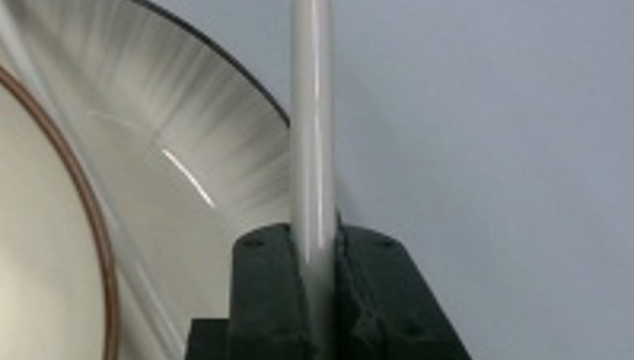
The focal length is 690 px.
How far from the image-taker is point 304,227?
90 millimetres

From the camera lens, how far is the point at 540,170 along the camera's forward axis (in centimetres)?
24.0

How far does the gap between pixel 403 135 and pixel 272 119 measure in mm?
59

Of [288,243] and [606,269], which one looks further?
[606,269]

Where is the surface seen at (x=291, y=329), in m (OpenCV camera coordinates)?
(-0.003, 0.016, 0.072)

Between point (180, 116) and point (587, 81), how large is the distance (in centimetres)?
14.6

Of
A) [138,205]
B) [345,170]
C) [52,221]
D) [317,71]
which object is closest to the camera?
[317,71]

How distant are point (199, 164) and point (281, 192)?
2.4 centimetres

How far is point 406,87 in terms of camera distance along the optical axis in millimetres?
227

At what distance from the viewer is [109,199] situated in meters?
0.18

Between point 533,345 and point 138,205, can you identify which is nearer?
point 138,205

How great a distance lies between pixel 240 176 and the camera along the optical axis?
7.27 inches

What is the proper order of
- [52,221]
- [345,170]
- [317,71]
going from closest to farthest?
[317,71], [52,221], [345,170]

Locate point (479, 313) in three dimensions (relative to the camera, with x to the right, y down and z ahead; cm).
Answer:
(5.2, 4.4, 22.7)

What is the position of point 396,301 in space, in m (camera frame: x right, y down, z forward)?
(0.009, 0.014, 0.078)

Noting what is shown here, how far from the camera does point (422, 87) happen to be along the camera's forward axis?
9.03 inches

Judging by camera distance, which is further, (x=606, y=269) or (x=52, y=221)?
(x=606, y=269)

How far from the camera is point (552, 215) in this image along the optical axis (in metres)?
0.24

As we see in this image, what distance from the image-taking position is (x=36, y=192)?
142mm

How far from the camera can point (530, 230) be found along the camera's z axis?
0.24 metres

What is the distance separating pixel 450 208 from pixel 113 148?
0.356 feet

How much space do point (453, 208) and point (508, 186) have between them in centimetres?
2.1

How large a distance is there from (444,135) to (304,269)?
0.15 m
